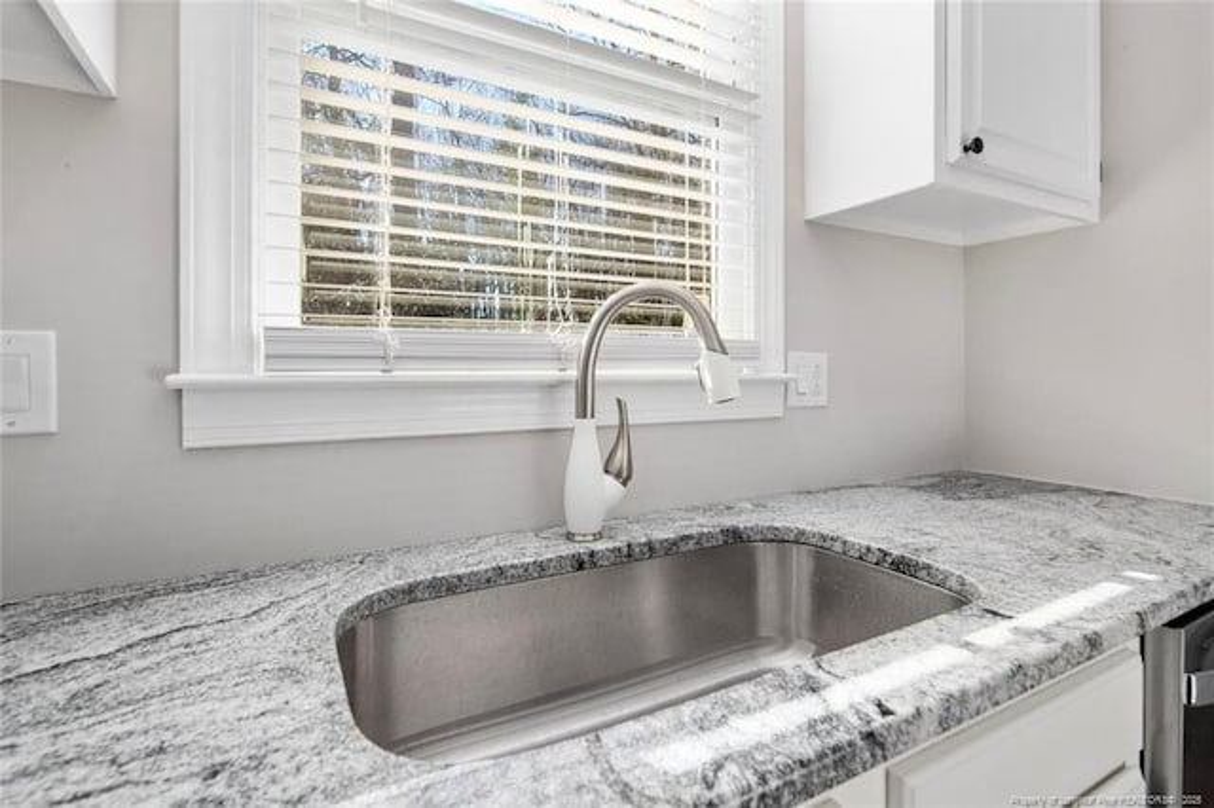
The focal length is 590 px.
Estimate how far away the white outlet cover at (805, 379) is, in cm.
127.1
